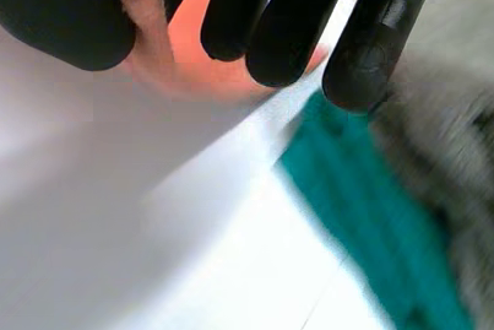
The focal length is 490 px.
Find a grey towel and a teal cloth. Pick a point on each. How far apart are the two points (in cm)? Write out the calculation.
Grey towel: pixel (454, 133), depth: about 27.9 cm
Teal cloth: pixel (395, 239), depth: about 30.7 cm
Gap across the image: about 7.4 cm
Depth gap = 30.7 - 27.9 = 2.8 cm
Total distance = sqrt(gap across the image^2 + depth gap^2) = sqrt(7.4^2 + 2.8^2) = 7.9 cm
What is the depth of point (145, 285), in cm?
22.5
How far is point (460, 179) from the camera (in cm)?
28.2
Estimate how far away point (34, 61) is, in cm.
25.3
